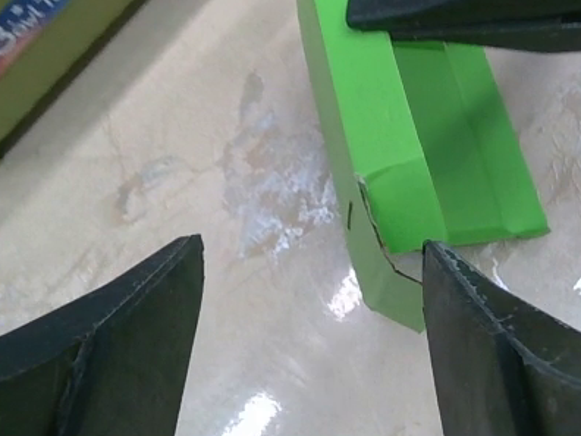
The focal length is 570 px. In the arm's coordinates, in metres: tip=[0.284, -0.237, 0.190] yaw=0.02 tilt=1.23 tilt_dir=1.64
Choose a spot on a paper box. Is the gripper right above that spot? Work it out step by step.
Paper box: at (407, 146)
Going straight down, the gripper lands at: (369, 323)
Offset right in the picture ≈ 0.026 m
Offset up in the picture ≈ 0.036 m
Picture right, in the arm's axes = (cos(yaw), sin(yaw)) = (cos(0.02), sin(0.02)) = (1.000, 0.020)
Picture up, in the arm's axes = (-sin(yaw), cos(yaw)) = (-0.020, 1.000)
Move = offset right · picture right + offset up · picture up = 0.026 · (1.000, 0.020) + 0.036 · (-0.020, 1.000) = (0.025, 0.037) m
Target = tip + move = (0.284, -0.237) + (0.025, 0.037) = (0.309, -0.200) m
Distance to move = √(0.025² + 0.037²) = 0.045 m
Lined up (within 0.02 m)? 0.045 ≥ 0.02, so no
